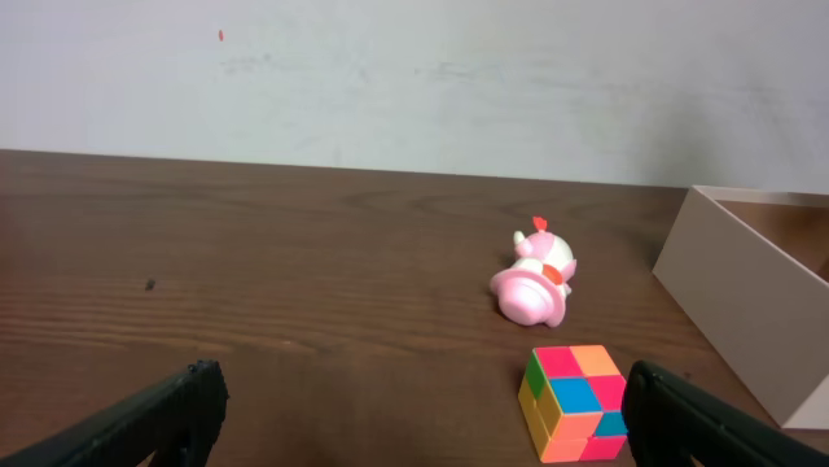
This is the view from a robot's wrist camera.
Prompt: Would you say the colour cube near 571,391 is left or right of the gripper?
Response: Right

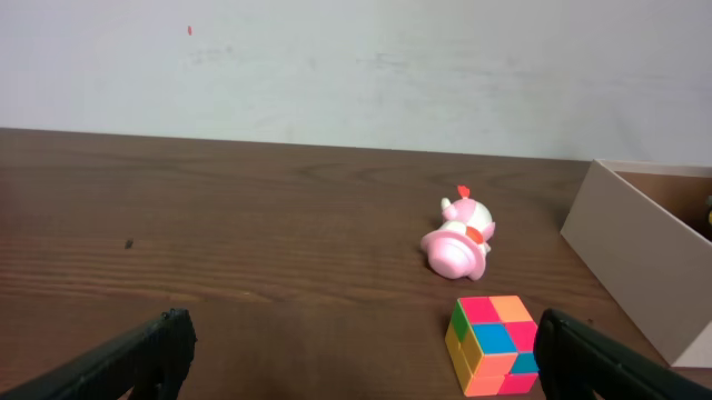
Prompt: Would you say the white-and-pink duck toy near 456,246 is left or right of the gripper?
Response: Right

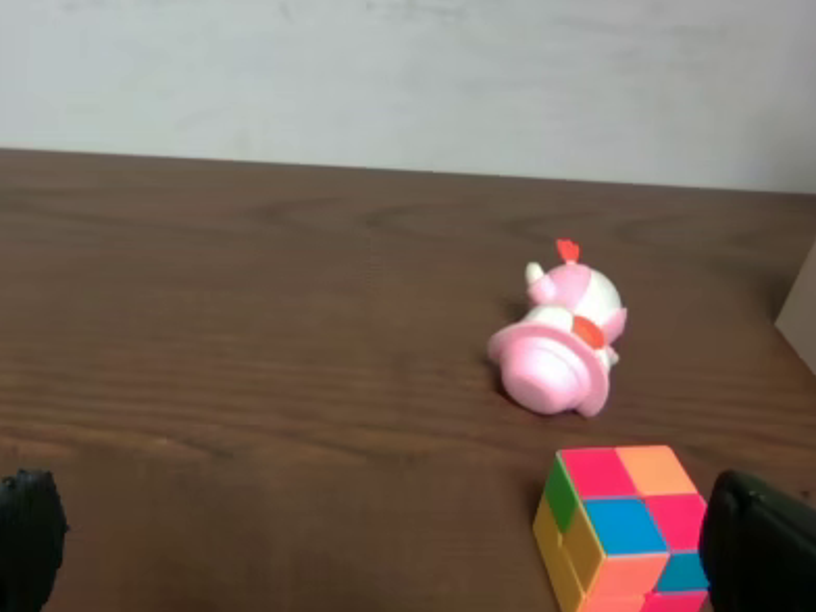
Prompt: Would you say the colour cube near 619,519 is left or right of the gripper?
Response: Right

